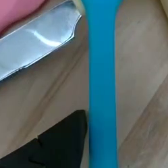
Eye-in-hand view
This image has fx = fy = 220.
Q: So which is further, the spot at pixel (158,118) or the spot at pixel (105,54)?
A: The spot at pixel (158,118).
Q: Distance of the spot at pixel (83,47) from camera < 20 centimeters? True or false?
A: True.
Q: From where this photo was taken, how far away is the spot at pixel (104,77)?
A: 7.3 centimeters.
Q: What is the distance between the camera and the spot at pixel (69,38)?
A: 7.8 centimeters.
Q: Depth reading at the spot at pixel (40,136)?
A: 7.8 centimeters.
